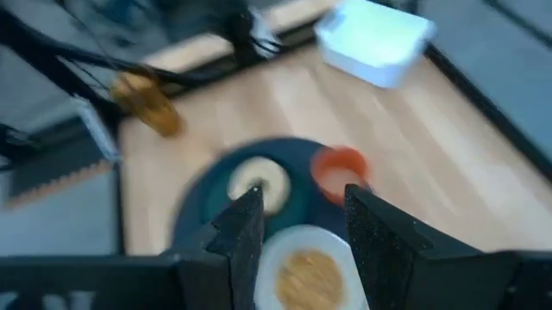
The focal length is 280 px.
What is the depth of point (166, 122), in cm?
60.0
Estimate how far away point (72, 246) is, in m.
0.553
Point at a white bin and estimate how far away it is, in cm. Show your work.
Pixel: (374, 37)
Edges: (322, 18), (417, 59)
Size in the image = √((417 - 322)² + (59 - 18)²) = 103 px
Physical size ≈ 21.8 cm
Depth = focal length × physical size / size in the image = 280 × 21.8 / 103 = 59.3 cm
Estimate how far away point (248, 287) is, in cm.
7.7
